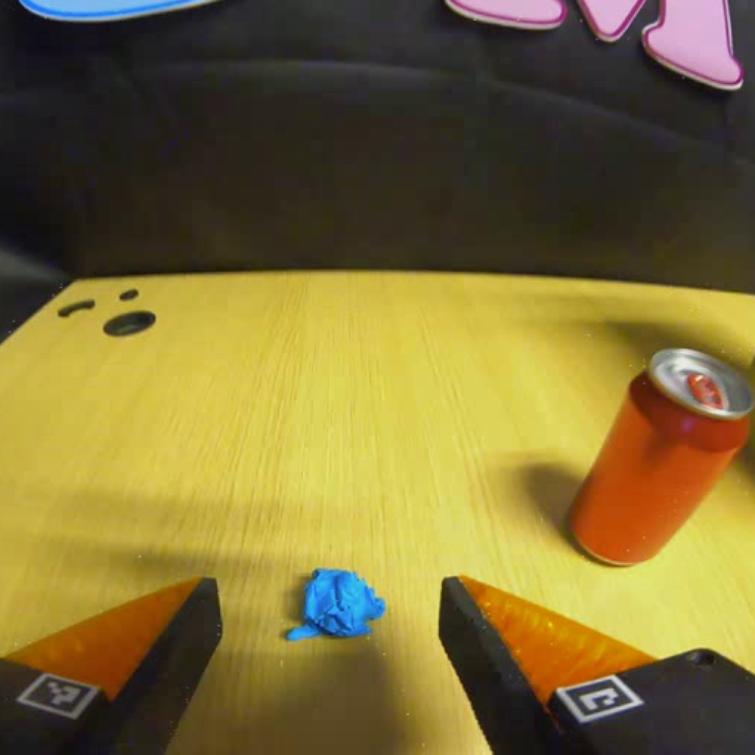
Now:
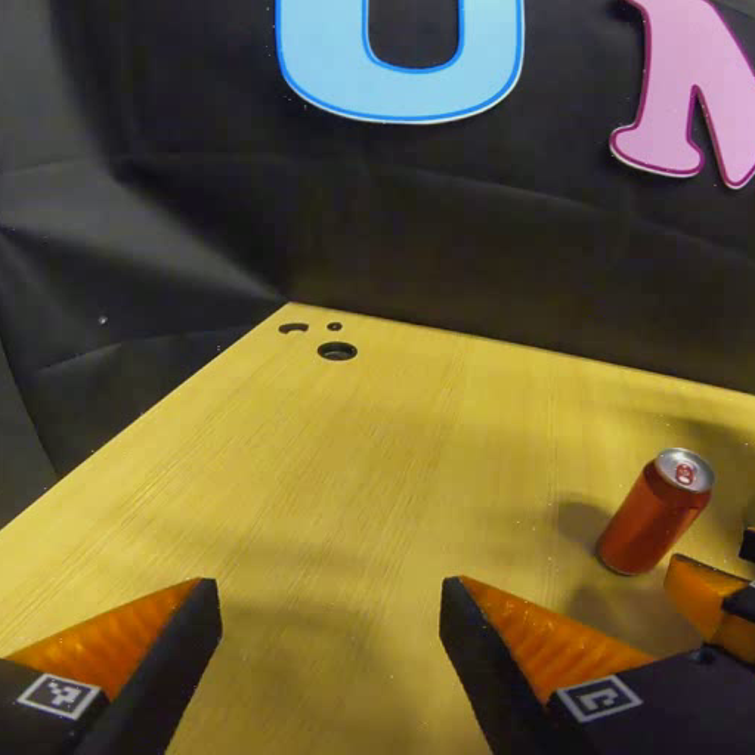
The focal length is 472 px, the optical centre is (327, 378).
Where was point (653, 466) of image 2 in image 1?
[649, 382]
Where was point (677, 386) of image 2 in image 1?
[578, 287]
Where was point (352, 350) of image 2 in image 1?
[150, 319]
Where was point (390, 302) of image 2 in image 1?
[198, 250]
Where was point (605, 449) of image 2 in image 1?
[520, 376]
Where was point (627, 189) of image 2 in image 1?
[472, 47]
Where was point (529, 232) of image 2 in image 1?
[352, 118]
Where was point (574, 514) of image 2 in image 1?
[524, 483]
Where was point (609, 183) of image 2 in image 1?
[448, 43]
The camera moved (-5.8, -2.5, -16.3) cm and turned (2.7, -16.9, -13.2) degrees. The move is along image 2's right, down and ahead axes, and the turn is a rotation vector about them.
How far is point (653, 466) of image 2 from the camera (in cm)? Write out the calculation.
Same point in image 1: (649, 382)
Lens distortion: too large to triangulate
Depth ≈ 28.5 cm
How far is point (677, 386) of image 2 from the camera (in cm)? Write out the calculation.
Same point in image 1: (578, 287)
Lens distortion: too large to triangulate
Depth ≈ 57.3 cm
